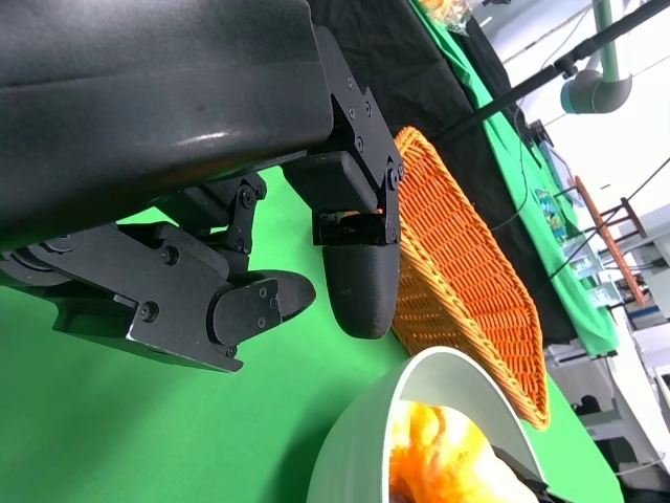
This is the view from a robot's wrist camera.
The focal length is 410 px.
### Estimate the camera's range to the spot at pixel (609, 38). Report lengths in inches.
roughly 25.0 inches

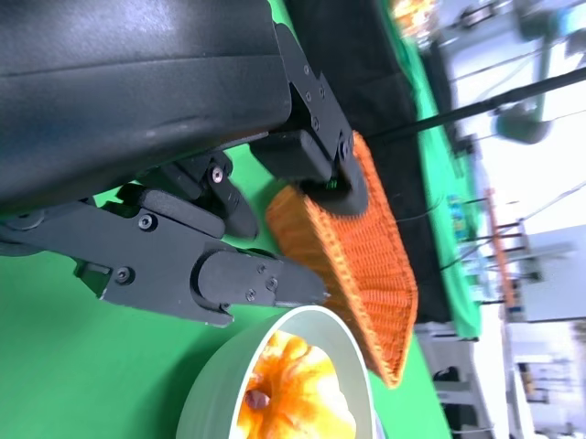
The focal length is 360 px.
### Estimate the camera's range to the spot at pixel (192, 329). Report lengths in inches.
roughly 11.7 inches

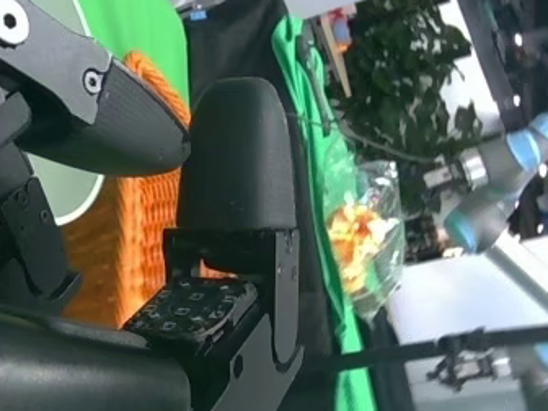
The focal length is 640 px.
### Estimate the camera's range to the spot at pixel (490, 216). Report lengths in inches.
roughly 59.8 inches

